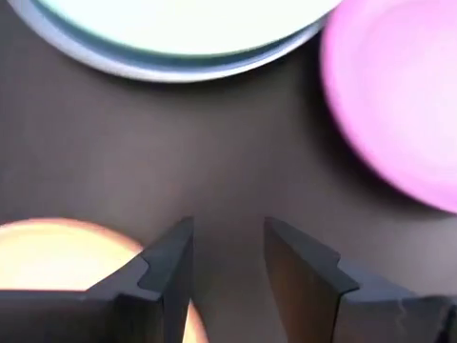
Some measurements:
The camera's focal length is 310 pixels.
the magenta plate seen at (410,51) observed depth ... 22.7 cm.
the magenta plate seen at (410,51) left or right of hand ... Right.
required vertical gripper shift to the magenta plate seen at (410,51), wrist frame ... 6.4 cm up.
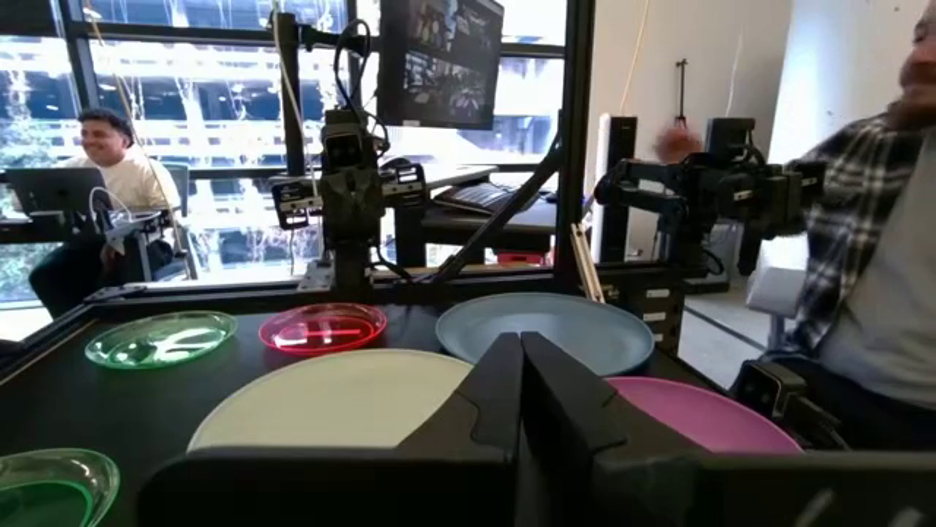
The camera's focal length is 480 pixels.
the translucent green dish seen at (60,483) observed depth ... 34.4 cm.
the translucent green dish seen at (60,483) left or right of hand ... Left.
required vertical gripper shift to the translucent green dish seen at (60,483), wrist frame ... 21.0 cm down.
